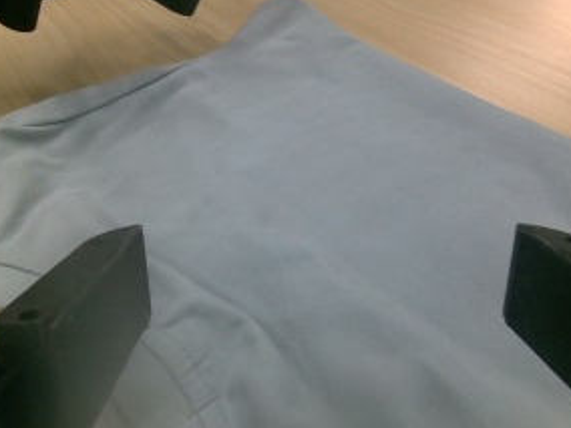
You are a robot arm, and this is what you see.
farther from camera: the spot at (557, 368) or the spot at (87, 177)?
The spot at (87, 177)
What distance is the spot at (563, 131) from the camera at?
Approx. 0.226 m
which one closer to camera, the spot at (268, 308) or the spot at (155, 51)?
The spot at (268, 308)
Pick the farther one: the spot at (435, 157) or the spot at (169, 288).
The spot at (435, 157)
